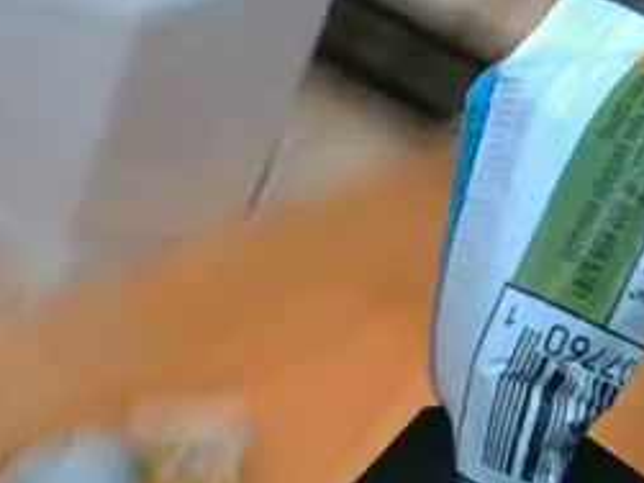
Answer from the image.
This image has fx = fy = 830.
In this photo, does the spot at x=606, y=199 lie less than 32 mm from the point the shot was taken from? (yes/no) No
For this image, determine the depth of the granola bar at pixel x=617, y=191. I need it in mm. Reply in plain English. Depth: 77 mm.
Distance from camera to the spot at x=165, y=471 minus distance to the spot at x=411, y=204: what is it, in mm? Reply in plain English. I'd say -75 mm.
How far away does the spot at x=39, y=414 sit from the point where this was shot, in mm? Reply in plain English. The depth is 266 mm.
